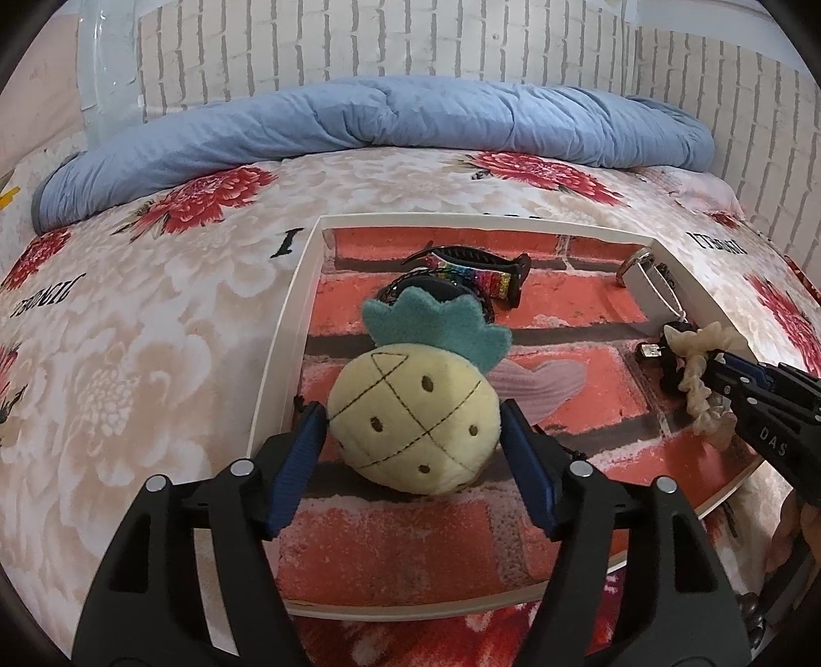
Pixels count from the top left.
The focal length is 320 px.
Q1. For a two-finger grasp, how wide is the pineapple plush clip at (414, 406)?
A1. approx. 54 millimetres

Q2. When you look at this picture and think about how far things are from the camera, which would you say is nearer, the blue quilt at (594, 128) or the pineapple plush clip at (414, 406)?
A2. the pineapple plush clip

